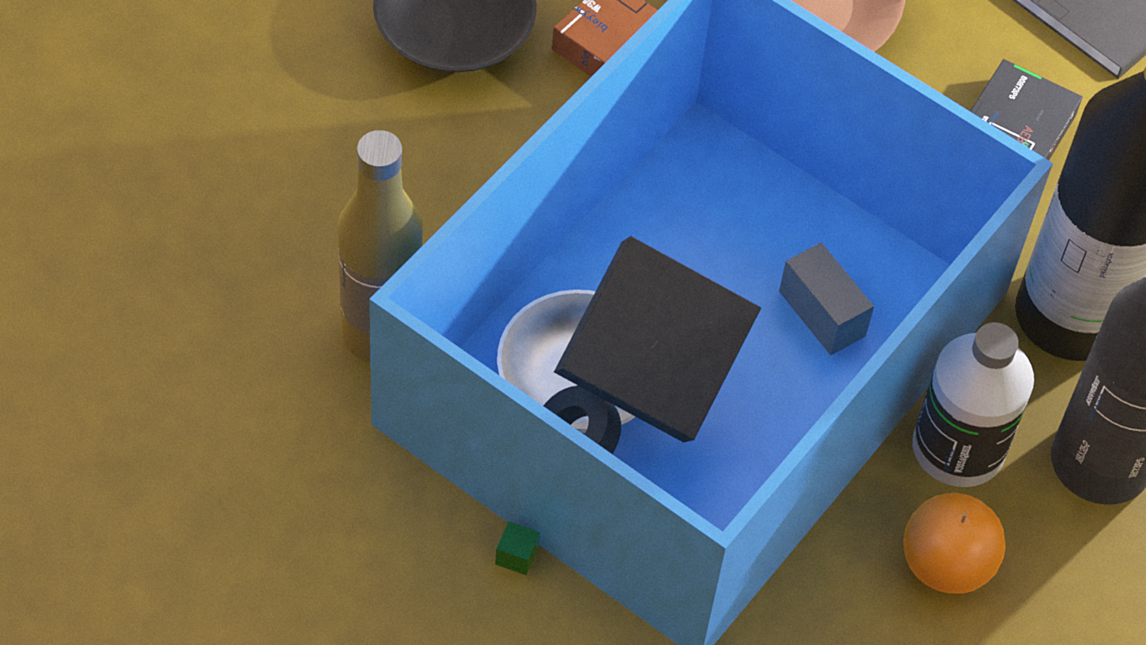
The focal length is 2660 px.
Depth to point (110,532), please. Tell me briefly.
Roughly 1.9 metres from the viewpoint.
please estimate depth for point (1135,151)
Tell me briefly.
Point (1135,151) sits about 1.8 metres away.
From the camera, how far is the box at pixel (1027,107)? Tell me briefly.
Around 2.1 metres.
